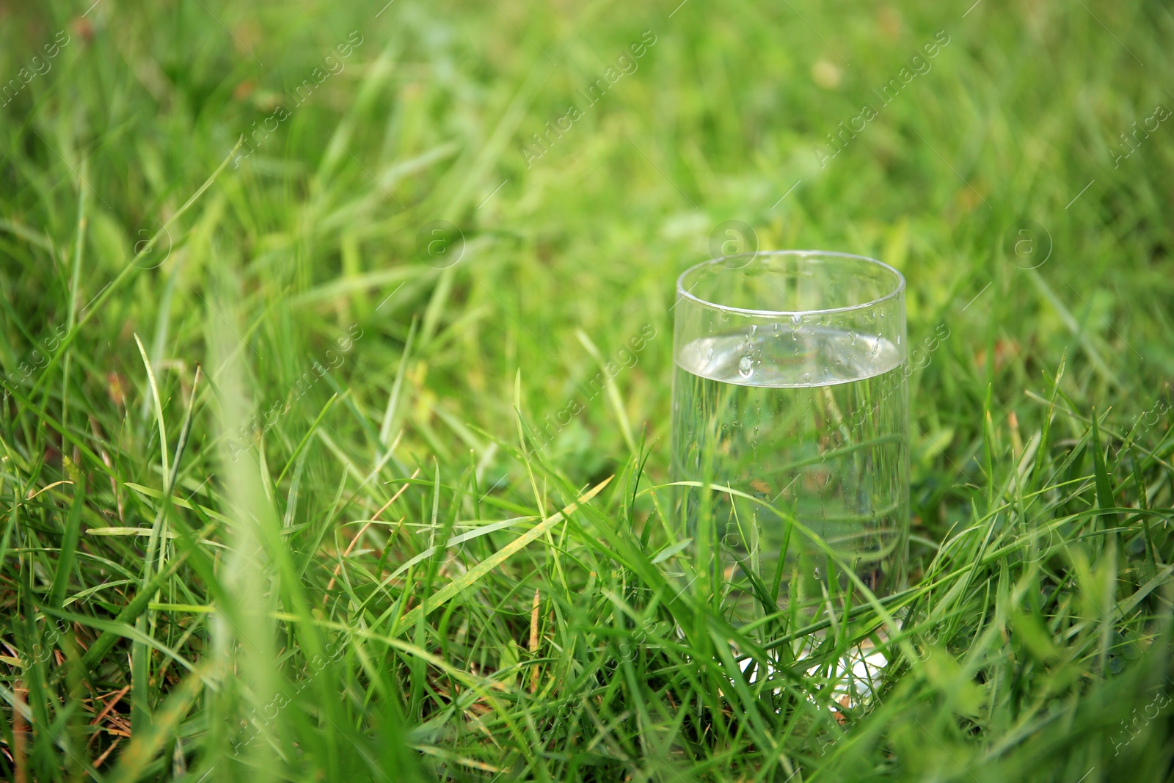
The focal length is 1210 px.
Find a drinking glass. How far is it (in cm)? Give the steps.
Position in the image: (792, 430)
Edge pixels: (788, 250), (798, 616)
Apparent size = sqrt((798 - 788)^2 + (616 - 250)^2) = 366 px
True size: about 10.8 cm
Distance = focal length * true size / apparent size = 1210 * 10.8 / 366 = 35.7 cm
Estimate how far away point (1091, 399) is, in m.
0.436
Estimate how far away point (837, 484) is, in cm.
35.7
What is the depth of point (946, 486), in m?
0.401
